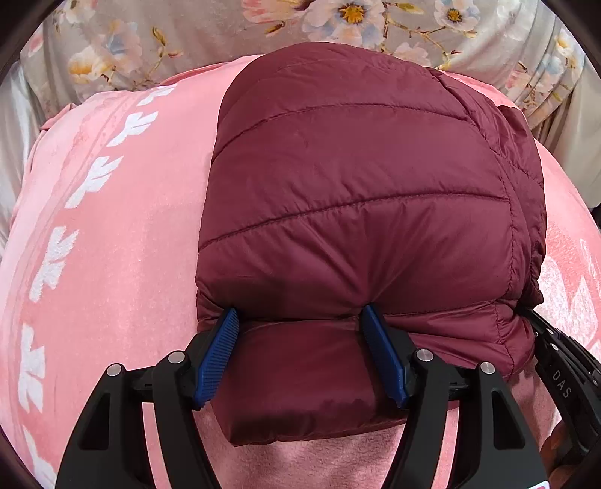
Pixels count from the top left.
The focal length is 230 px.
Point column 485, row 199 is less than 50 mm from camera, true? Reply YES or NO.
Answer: NO
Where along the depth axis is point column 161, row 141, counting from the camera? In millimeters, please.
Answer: 279 mm
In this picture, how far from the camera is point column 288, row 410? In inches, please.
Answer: 3.2 in
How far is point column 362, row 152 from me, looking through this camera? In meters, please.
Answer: 0.097 m
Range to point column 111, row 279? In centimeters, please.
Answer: 15.4 cm
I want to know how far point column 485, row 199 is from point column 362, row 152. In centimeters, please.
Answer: 6.9 cm
